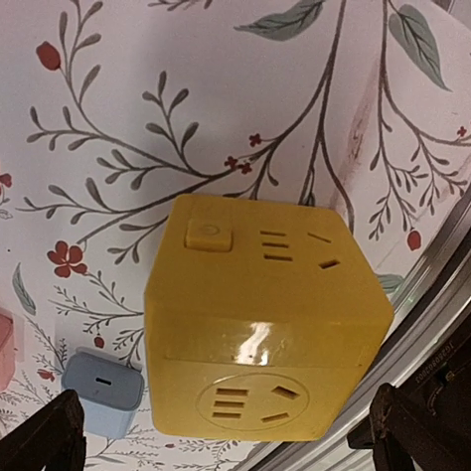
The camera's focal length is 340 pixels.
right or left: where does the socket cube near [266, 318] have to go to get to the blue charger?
left

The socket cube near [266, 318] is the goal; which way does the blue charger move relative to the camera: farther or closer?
closer

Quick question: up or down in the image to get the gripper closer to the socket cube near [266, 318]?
up

